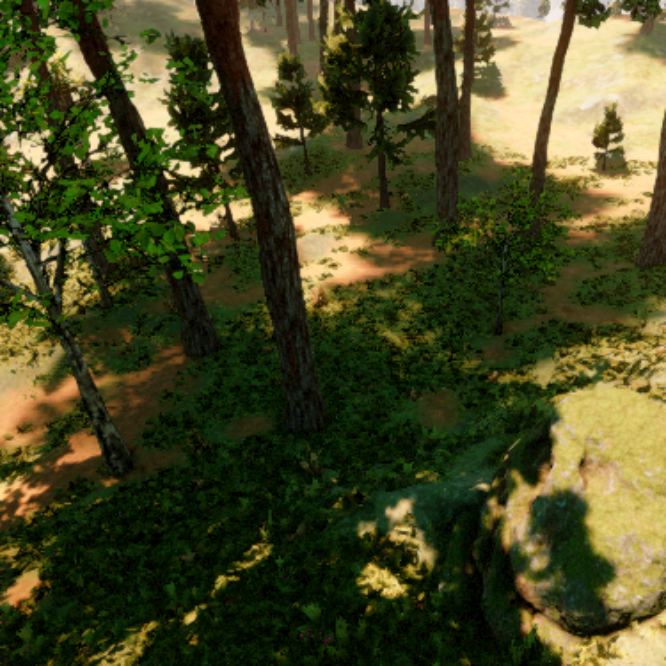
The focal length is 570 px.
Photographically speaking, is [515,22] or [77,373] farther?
[515,22]

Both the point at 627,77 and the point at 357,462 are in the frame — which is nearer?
the point at 357,462

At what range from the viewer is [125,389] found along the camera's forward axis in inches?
783

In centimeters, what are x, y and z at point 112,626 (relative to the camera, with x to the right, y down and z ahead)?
(-390, 526, 1009)

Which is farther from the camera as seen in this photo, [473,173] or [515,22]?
[515,22]

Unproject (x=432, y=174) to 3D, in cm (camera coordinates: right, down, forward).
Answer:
(577, -874, 3291)

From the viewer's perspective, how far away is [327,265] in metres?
26.4

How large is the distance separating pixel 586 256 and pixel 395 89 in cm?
1115

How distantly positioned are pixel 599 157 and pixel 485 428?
29.1 m

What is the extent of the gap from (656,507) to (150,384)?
1667 cm

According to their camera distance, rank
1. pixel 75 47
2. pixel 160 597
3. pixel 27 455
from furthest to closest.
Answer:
pixel 75 47, pixel 27 455, pixel 160 597

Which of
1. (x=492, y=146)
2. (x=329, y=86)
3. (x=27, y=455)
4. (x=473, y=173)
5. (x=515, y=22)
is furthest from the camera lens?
(x=515, y=22)

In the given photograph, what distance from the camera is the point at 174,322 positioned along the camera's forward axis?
22489 millimetres

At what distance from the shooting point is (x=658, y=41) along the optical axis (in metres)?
48.4

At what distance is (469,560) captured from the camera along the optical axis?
7984 millimetres

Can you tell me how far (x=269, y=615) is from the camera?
8799mm

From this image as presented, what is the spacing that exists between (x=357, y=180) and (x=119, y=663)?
96.1 ft

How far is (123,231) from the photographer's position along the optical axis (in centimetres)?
1308

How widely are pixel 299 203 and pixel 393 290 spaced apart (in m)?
11.1

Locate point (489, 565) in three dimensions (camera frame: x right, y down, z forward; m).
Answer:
(2.17, 3.24, 7.38)

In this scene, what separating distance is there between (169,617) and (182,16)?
7657cm

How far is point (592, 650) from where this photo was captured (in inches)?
247

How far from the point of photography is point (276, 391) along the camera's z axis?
60.2 feet
